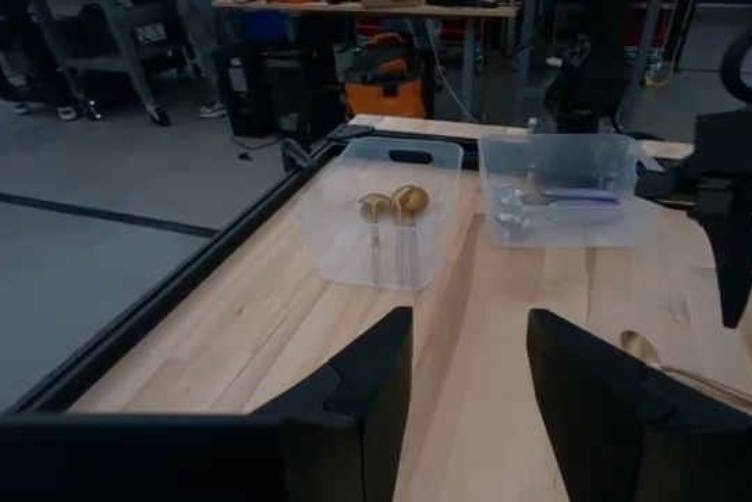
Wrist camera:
fingertips—the gold spoon located at [748, 399] distance, in cm? Roughly is fine. Spell it out. -> Thirty-four centimetres.
